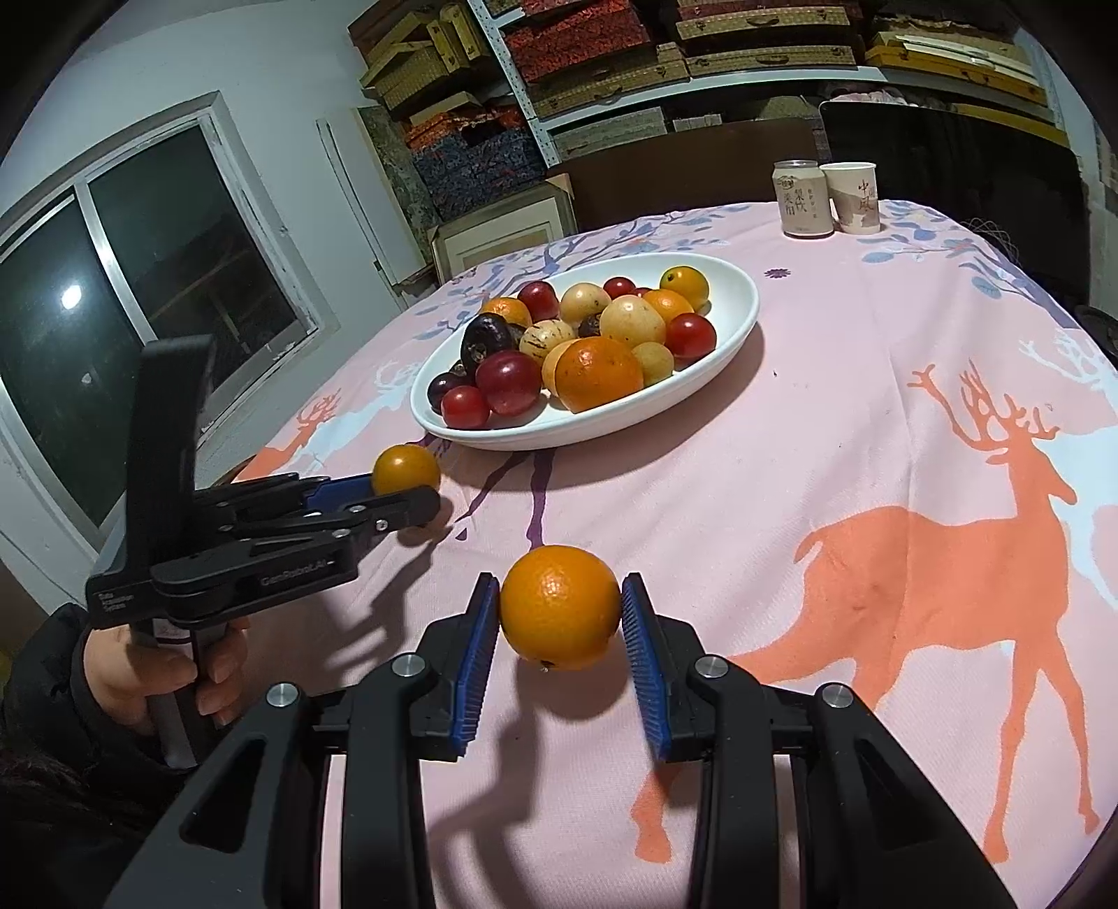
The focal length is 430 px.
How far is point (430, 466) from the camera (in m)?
0.215
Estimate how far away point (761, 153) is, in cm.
90.3
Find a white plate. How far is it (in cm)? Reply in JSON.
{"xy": [545, 427], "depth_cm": 20.0}
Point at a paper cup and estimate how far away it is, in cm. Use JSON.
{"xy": [852, 181], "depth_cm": 30.5}
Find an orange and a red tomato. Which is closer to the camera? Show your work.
Orange: pixel (560, 598), depth: about 10.9 cm
Red tomato: pixel (463, 405), depth: about 25.4 cm
Comparison: 10.9 < 25.4
Answer: orange
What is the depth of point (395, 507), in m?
0.189
